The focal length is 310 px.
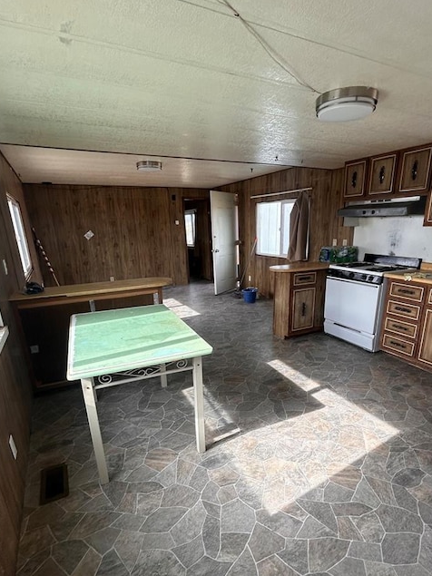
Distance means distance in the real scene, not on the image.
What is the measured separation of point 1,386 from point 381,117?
3285 mm

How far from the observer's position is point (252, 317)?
529 cm

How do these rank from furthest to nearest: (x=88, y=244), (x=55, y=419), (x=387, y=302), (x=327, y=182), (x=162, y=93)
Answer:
(x=88, y=244)
(x=327, y=182)
(x=387, y=302)
(x=55, y=419)
(x=162, y=93)

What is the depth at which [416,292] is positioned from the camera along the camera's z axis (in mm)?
3242

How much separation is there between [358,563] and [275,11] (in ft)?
7.96

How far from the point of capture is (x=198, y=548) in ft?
4.74

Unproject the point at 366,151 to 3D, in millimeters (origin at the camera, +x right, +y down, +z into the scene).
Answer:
(1746, -1530, 3759)

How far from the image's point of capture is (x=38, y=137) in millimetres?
3139

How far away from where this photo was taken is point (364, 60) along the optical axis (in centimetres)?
171

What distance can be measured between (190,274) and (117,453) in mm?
7320

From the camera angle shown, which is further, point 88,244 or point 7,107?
point 88,244

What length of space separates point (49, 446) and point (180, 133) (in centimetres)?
283

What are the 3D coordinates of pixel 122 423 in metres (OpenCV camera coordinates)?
(-0.78, 1.15, 2.55)

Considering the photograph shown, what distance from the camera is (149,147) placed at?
11.7 ft

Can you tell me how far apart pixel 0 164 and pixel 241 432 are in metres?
3.80

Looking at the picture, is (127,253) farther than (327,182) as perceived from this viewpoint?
Yes

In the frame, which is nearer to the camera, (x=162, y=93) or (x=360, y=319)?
(x=162, y=93)

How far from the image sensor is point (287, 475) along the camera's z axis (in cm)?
187

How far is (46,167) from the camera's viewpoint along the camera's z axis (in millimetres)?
4989

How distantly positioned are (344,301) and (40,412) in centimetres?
359

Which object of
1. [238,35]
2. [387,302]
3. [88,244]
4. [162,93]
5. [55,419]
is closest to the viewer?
[238,35]

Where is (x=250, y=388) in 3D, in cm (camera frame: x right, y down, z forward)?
(34, 101, 298)

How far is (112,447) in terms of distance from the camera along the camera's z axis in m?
2.24
